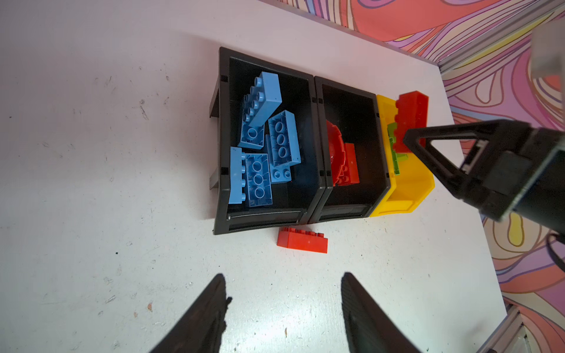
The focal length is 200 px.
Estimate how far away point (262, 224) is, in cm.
23.6
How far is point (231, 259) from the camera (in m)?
0.244
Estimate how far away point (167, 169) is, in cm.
23.1
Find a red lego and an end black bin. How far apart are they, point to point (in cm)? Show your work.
Red lego: pixel (297, 239), depth ≈ 26.5 cm
End black bin: pixel (297, 195), depth ≈ 26.9 cm
Gap across the image ≈ 5.5 cm
Depth gap = 26.9 − 26.5 = 0.4 cm
Distance = √(gap across the image² + depth gap²) = √(5.5² + 0.4²) = 5.5 cm
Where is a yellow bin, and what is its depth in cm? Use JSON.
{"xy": [413, 184], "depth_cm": 37.8}
